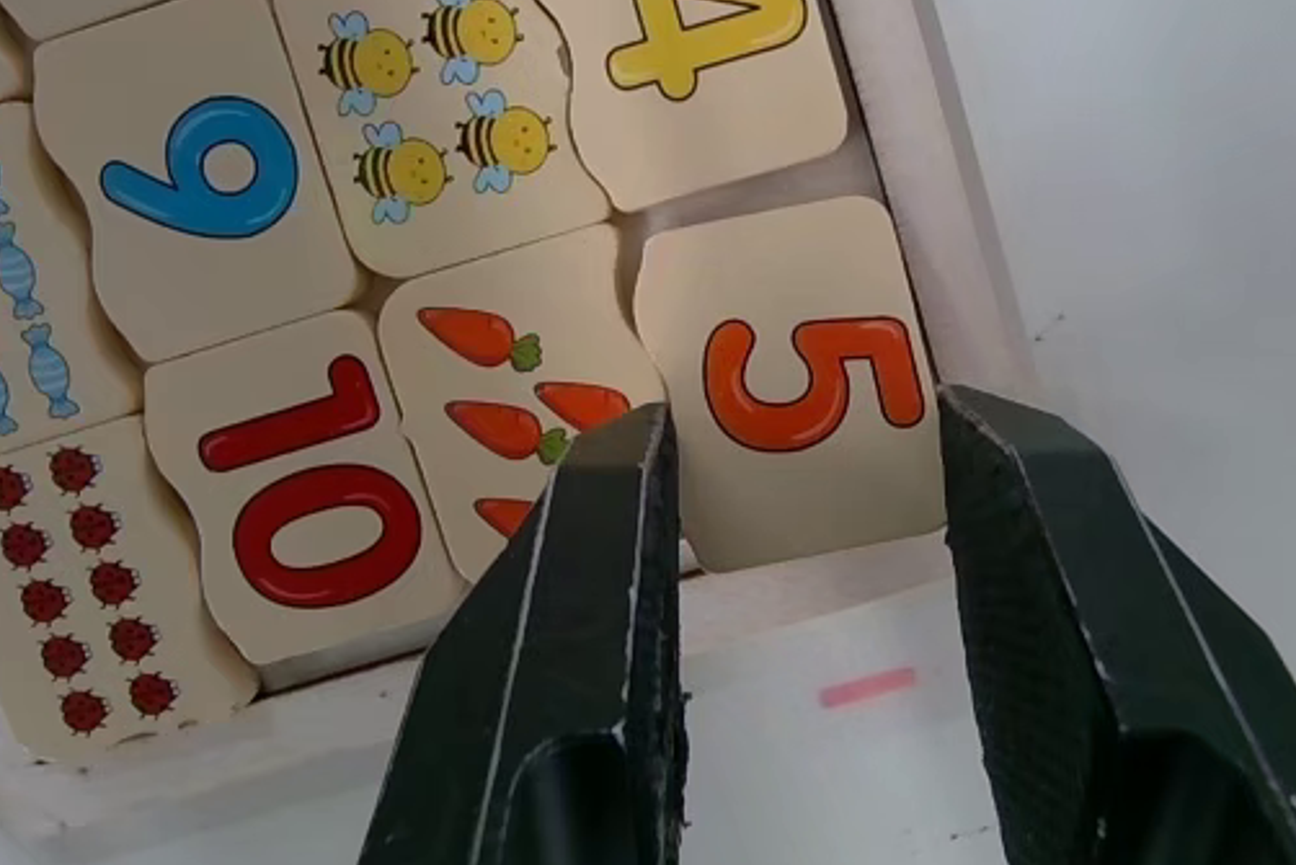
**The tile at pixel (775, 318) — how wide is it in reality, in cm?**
2.5 cm.

